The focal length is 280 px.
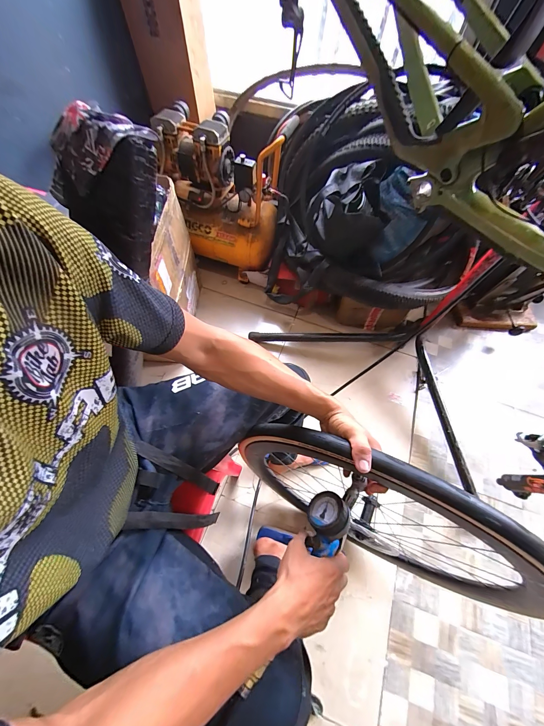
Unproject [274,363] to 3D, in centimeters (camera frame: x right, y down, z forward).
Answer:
(0.3, 0.0, 44.0)

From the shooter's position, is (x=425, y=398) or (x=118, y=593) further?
(x=425, y=398)

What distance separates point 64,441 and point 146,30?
1.419 m

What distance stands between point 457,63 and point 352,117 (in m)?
0.671

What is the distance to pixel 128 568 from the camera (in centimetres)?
41.2

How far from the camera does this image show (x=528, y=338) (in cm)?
130.5

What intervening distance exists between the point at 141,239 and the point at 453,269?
1.102 m

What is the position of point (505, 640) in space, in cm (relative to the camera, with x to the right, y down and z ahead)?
(67.3, 79.9, 81.3)

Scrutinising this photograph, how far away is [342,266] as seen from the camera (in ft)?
3.585

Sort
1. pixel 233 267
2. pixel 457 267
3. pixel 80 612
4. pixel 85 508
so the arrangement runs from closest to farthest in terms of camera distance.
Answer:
pixel 85 508 < pixel 80 612 < pixel 457 267 < pixel 233 267

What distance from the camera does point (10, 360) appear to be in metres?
0.199

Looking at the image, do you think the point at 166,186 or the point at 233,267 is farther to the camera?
the point at 233,267

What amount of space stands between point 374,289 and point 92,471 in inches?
39.09

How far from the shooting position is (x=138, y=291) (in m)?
0.303

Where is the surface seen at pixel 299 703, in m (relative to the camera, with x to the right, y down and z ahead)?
(0.038, 0.462, 0.382)

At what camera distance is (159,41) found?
98.1cm

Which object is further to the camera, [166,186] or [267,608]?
[166,186]

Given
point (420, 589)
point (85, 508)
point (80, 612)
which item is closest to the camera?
point (85, 508)

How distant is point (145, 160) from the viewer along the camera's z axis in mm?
592

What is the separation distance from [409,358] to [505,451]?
1.670 ft

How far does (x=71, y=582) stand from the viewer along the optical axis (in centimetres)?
29.3

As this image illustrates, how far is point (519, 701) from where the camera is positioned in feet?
2.481

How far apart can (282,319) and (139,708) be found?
1206 mm
